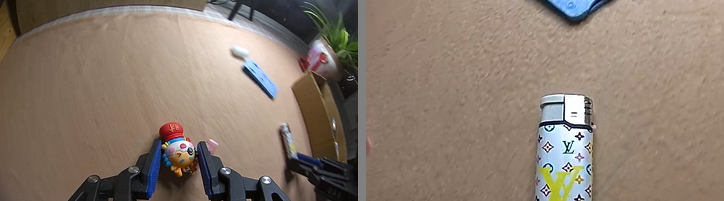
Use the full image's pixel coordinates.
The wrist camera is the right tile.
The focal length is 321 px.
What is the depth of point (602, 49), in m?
0.157
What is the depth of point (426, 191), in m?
0.158
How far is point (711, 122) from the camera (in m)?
0.130
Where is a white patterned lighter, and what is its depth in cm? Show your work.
Position in the image: (564, 193)
Edges: (535, 191), (592, 192)
Span in the image = √((592 - 535)² + (192 - 191)²) = 57 px
Actual span ≈ 2.2 cm
Depth = focal length × actual span / span in the image = 321 × 2.2 / 57 = 12.4 cm
